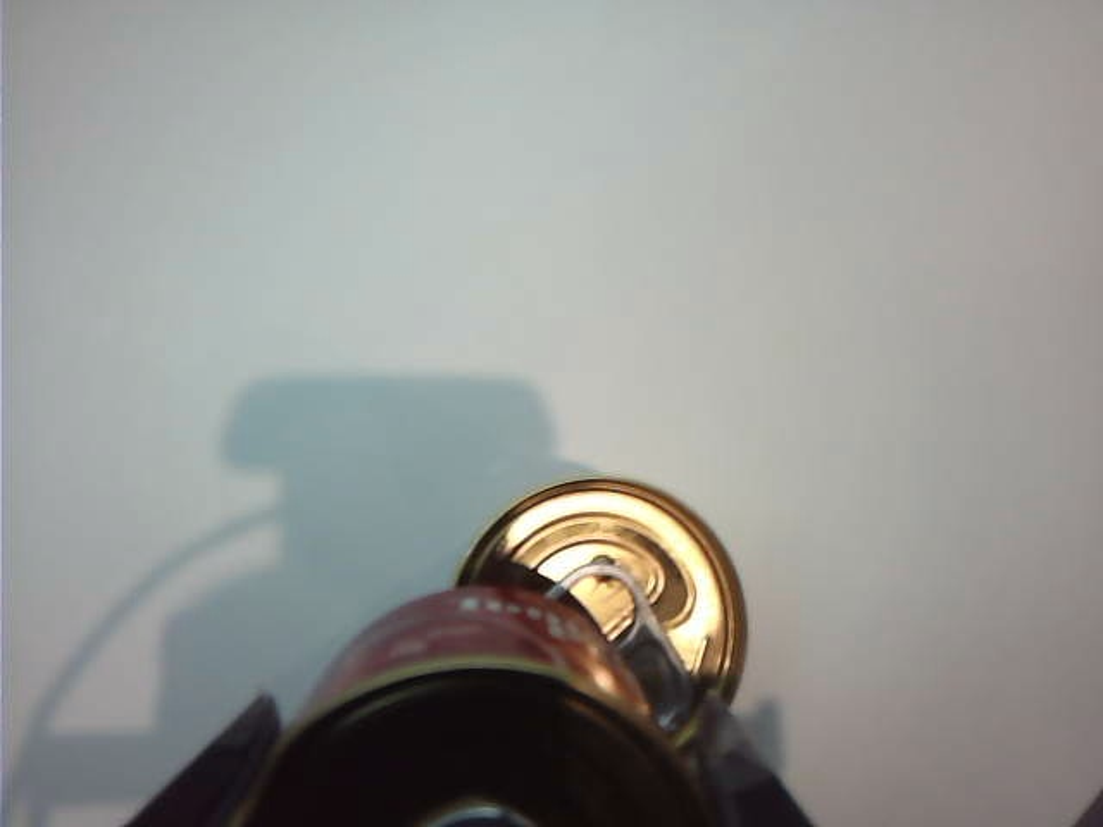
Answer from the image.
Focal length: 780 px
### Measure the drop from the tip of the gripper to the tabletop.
To bring its tips level with the tabletop, the hand must descend 11.3cm.

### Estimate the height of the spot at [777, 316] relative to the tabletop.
Relative to the tabletop, the height of the spot at [777, 316] is 0.0cm.

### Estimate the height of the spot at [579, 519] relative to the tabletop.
Relative to the tabletop, the height of the spot at [579, 519] is 7.3cm.

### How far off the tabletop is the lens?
The camera is 21.4cm above the tabletop.

